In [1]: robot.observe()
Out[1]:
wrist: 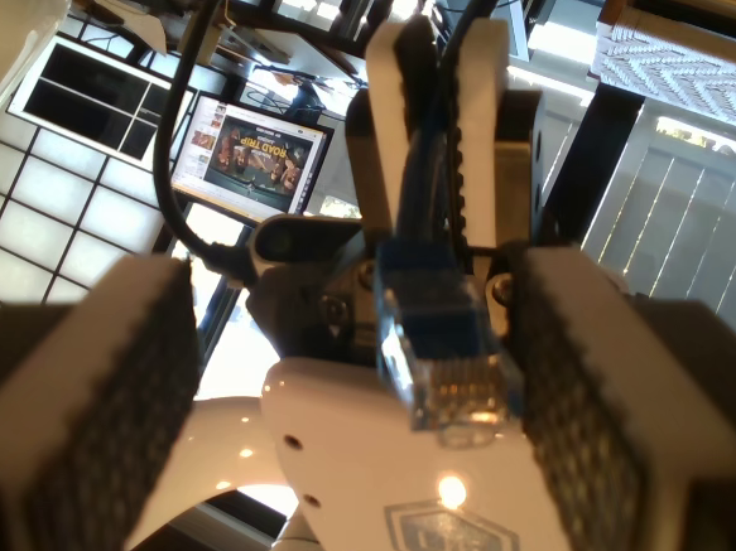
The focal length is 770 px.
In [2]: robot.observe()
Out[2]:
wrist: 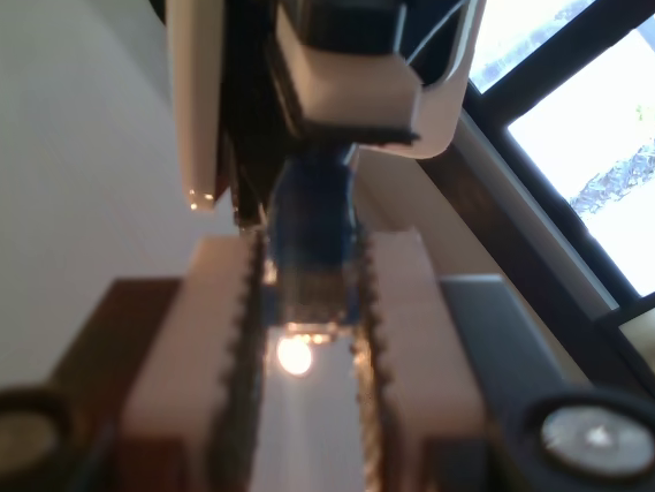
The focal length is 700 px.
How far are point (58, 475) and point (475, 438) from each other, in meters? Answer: 0.04 m
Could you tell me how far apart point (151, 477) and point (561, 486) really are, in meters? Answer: 0.04 m
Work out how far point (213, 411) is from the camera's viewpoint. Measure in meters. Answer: 0.08 m
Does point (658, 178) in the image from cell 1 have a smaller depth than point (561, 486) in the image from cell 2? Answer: no
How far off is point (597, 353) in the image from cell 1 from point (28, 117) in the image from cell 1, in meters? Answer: 2.74 m
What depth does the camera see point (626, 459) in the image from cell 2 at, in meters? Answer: 0.07 m
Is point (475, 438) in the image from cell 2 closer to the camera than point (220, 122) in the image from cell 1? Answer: yes
